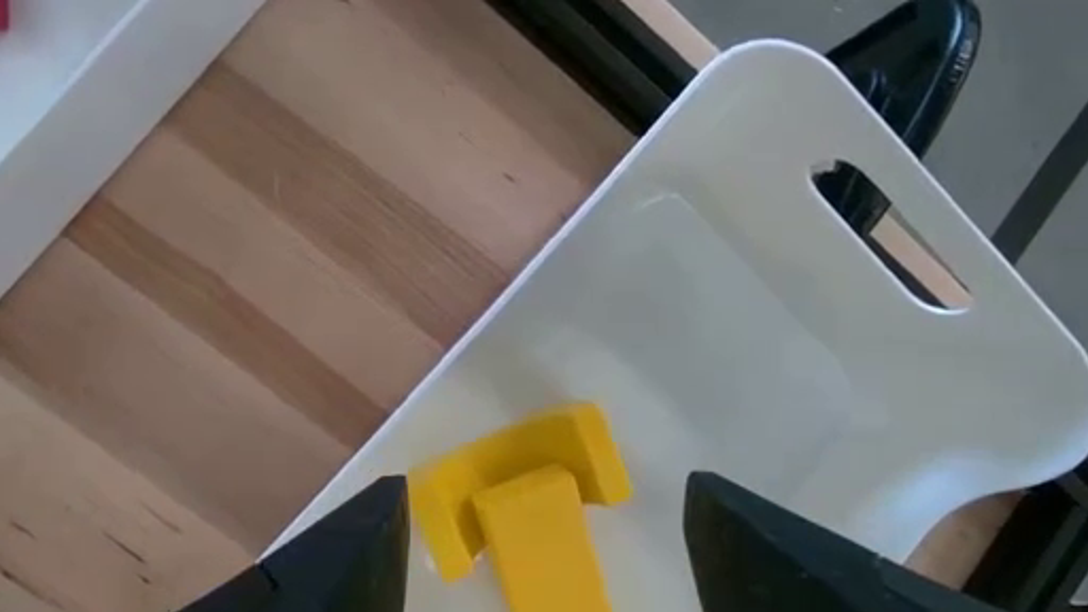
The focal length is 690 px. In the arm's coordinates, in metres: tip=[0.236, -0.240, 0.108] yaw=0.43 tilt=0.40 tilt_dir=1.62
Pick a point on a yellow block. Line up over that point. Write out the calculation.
Yellow block: pixel (530, 511)
Going straight down, the gripper lands at: (470, 449)
Error right in the image ≈ 0.016 m
Error up in the image ≈ -0.018 m
Image right, in the arm's axes = (cos(yaw), sin(yaw)) = (cos(0.43), sin(0.43)) = (0.909, 0.417)
Image up, in the arm's axes = (-sin(yaw), cos(yaw)) = (-0.417, 0.909)
Move = error right · image right + error up · image up = 0.016 · (0.909, 0.417) + (-0.018) · (-0.417, 0.909) = (0.022, -0.010) m
New position = tip + move = (0.236, -0.240) + (0.022, -0.010) = (0.258, -0.250) m
Distance to move = √(0.022² + (-0.010)²) = 0.024 m
Lined up before the move (within 0.02 m)? 0.024 ≥ 0.02, so no
